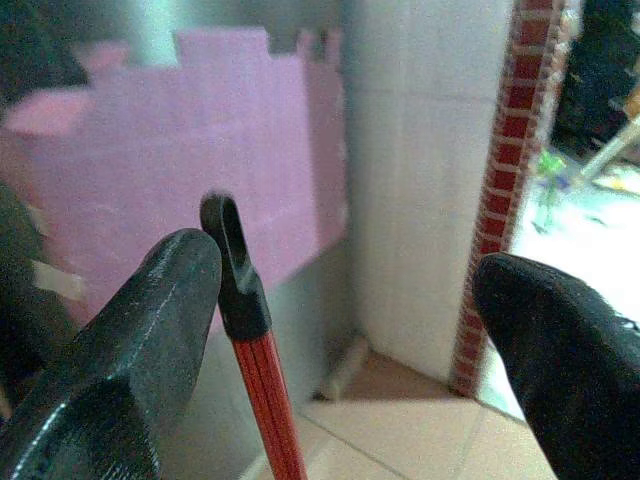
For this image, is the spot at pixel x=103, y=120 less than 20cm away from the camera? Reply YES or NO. NO.
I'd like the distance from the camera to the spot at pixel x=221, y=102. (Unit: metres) The spot at pixel x=221, y=102 sits about 0.544m away.
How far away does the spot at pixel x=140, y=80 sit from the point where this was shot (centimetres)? About 44.7cm.
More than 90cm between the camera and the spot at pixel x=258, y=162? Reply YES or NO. NO.
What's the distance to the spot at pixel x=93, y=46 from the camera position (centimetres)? The spot at pixel x=93, y=46 sits about 40.2cm away.
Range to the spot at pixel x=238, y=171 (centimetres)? I'd estimate 59.8cm.
